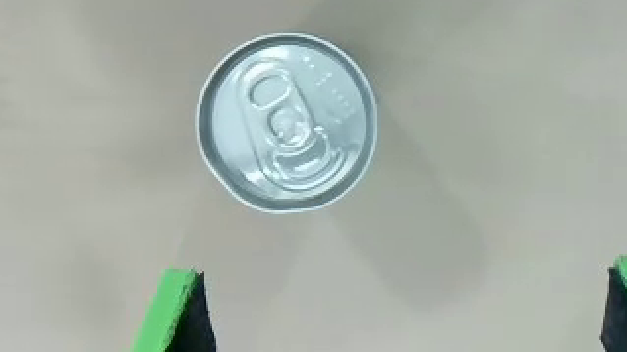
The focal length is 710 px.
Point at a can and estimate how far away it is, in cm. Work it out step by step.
Location: (287, 111)
Edge pixels: (197, 122), (376, 122)
Size in the image = 376 - 197 = 179 px
Real size ≈ 5.2 cm
Depth = focal length · real size / size in the image = 710 · 5.2 / 179 = 20.6 cm
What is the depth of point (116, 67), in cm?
32.4
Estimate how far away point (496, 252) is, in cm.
34.6
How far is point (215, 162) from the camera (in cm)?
20.1
